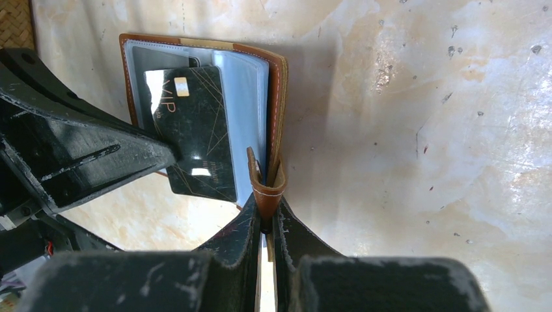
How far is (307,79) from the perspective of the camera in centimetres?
14.0

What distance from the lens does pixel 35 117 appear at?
16.5cm

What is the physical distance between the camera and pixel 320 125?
0.14 meters

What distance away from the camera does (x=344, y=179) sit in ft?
0.49

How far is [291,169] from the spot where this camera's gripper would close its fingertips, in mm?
24

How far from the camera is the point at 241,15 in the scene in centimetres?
14.6

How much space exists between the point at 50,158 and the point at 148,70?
0.273 ft

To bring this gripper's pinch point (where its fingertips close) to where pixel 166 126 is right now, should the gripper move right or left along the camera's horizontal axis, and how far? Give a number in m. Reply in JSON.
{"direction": "left", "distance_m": 0.067}

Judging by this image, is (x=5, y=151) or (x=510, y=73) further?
(x=5, y=151)

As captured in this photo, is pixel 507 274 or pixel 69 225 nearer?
pixel 507 274

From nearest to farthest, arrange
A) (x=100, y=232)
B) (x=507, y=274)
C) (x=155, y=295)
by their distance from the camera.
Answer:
(x=155, y=295), (x=507, y=274), (x=100, y=232)

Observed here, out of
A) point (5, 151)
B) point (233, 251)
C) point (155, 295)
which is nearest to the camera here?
point (155, 295)

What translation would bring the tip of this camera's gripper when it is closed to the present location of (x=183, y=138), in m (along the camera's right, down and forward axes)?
(-0.056, -0.033, 0.031)

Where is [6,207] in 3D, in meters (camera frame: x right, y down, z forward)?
(-0.158, 0.029, 0.163)

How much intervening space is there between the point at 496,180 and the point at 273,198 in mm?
92

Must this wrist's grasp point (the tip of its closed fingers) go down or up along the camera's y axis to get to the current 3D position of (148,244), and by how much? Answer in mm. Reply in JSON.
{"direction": "down", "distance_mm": 69}

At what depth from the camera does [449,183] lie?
12.3 cm

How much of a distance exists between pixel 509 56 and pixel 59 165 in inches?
9.40

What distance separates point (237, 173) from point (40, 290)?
0.468 ft

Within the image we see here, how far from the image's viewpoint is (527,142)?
0.10 metres

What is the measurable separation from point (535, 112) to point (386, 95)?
5.2 centimetres

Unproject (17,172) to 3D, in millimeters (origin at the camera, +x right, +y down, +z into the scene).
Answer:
(-155, 9, 166)

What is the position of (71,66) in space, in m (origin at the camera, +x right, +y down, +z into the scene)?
(-0.182, -0.081, 0.247)

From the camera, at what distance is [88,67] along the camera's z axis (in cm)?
23.3

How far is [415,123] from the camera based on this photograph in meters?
0.12

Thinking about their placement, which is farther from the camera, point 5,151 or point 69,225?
point 69,225

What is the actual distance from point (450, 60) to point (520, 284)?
10.3 cm
